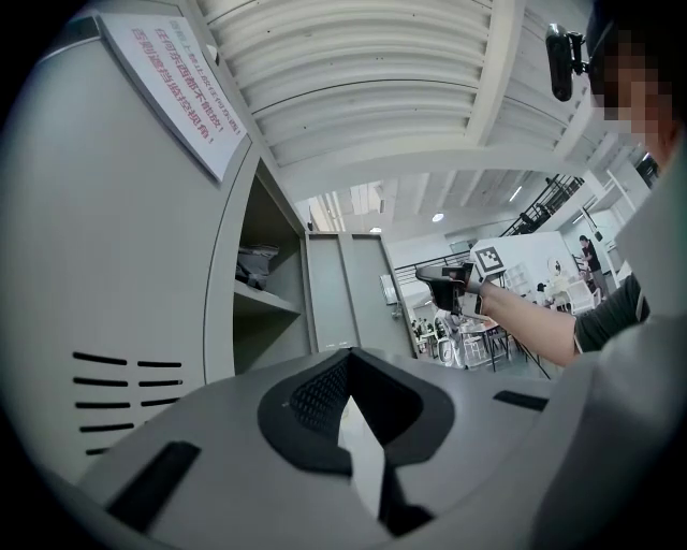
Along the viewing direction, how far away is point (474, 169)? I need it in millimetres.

Roughly 1170mm

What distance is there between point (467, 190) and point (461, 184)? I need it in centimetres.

Roughly 53.0cm

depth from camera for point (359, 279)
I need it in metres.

Roughly 0.457m

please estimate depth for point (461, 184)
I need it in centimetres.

Roughly 415.5cm

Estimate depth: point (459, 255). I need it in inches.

Roughly 245.4in

